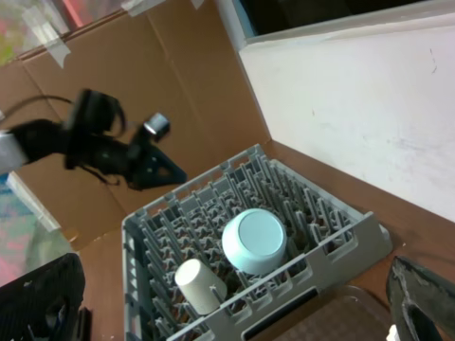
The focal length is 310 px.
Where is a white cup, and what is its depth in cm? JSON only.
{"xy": [197, 278], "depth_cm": 54.4}
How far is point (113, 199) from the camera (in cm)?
104.8
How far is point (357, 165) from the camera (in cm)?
75.2
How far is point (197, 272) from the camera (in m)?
0.550
